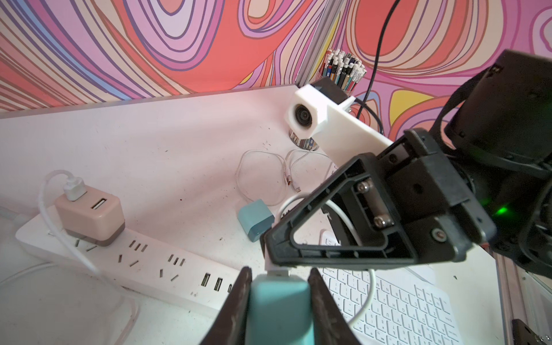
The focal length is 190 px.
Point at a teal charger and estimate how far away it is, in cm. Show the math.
Position in the image: (256, 217)
Edges: (242, 227), (270, 212)
Span in the image = sqrt((270 - 242)^2 + (227 - 212)^2) = 32 px
Real span ≈ 4.4 cm
Distance = focal length * real span / span in the image = 190 * 4.4 / 32 = 26.1 cm
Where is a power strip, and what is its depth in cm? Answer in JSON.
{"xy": [152, 267], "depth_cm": 19.3}
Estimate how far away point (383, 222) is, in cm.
11.4
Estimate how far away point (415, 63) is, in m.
0.499
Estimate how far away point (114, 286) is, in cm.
19.3
